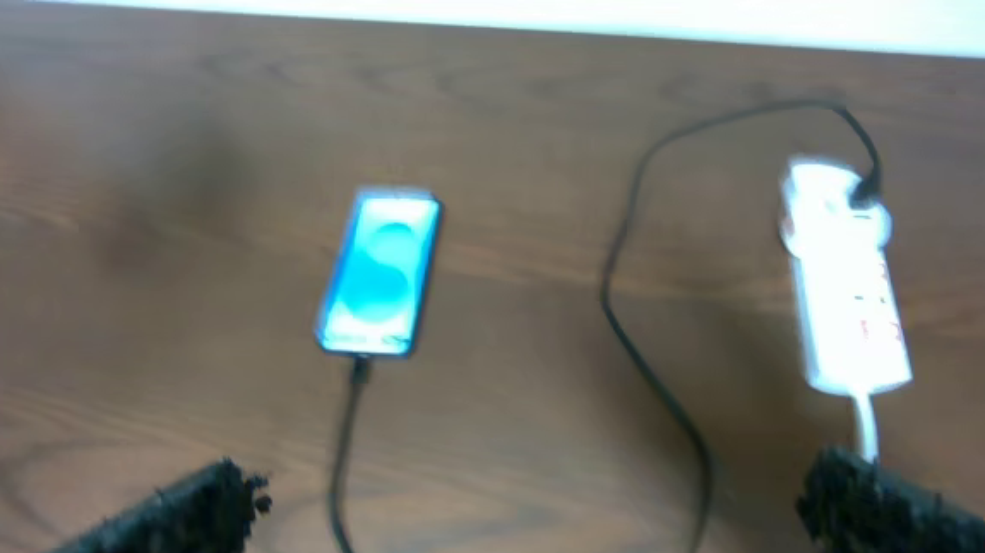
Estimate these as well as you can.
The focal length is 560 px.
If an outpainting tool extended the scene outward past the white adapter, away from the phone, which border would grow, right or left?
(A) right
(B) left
A
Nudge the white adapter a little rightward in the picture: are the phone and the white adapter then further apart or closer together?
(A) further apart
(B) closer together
A
